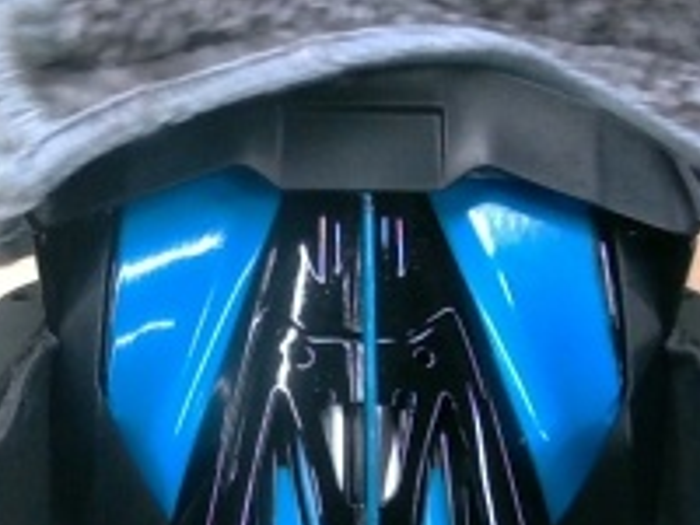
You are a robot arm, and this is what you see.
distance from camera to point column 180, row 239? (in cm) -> 7.4 cm
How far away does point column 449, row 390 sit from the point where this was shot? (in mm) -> 75 mm
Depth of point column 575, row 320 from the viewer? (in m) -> 0.077 m
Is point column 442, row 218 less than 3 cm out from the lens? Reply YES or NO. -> NO
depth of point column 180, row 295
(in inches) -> 2.9 in
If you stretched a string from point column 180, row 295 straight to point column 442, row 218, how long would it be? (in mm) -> 27 mm
